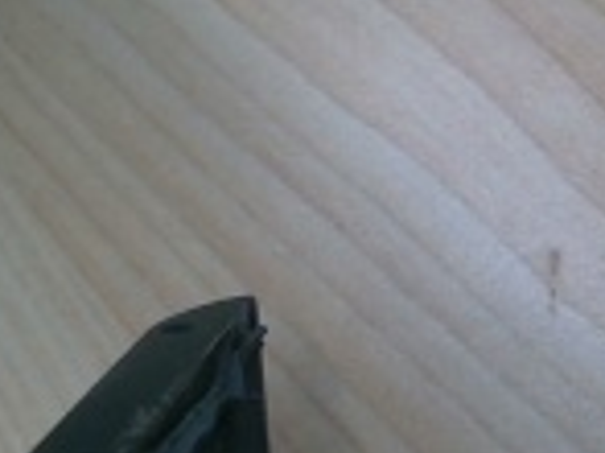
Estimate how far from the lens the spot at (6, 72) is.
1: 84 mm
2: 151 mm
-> 2
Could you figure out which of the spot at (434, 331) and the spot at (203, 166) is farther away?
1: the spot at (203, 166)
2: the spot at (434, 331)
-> 1
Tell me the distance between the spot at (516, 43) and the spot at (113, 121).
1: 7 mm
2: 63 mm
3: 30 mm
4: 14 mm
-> 2
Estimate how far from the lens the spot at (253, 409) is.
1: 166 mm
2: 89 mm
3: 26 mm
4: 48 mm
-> 2
